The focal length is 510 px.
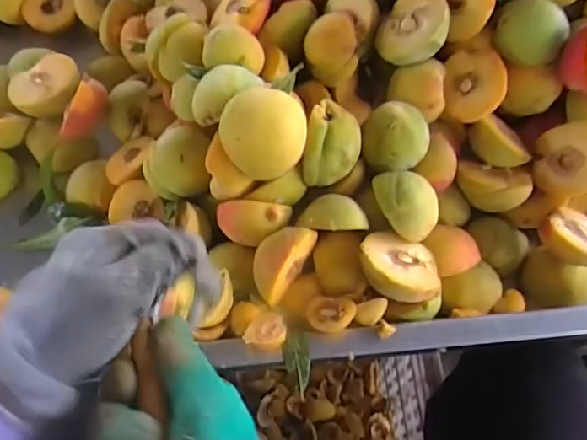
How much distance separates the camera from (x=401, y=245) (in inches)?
16.24

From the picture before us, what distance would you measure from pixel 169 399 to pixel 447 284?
0.256 meters

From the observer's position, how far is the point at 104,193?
471 millimetres

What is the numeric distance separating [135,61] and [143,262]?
0.311 m

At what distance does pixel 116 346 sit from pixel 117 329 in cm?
1.4

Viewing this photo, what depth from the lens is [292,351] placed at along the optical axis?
1.263 feet

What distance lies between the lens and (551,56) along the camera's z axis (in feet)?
1.446

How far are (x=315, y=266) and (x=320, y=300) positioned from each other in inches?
1.15

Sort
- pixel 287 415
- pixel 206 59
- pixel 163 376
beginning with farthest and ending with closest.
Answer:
pixel 287 415 > pixel 206 59 > pixel 163 376

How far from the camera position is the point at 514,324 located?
15.85 inches

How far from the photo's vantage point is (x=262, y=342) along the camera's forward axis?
0.369 m

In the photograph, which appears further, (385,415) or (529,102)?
(385,415)

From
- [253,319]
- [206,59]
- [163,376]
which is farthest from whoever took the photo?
[206,59]

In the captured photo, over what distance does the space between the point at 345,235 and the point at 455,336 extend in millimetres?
114

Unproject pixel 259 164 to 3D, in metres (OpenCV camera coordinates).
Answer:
(-0.026, -0.042, 0.389)

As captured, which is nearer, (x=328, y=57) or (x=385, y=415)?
(x=328, y=57)

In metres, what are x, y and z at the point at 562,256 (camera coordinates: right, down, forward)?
(0.222, 0.030, 0.425)

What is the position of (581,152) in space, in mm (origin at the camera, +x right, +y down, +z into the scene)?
(241, -56, 430)

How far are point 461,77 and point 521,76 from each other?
0.187 feet

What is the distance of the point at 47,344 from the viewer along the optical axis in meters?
0.261

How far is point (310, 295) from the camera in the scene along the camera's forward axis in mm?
414

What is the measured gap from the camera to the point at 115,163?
0.478 meters

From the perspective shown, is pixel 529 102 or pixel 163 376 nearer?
pixel 163 376
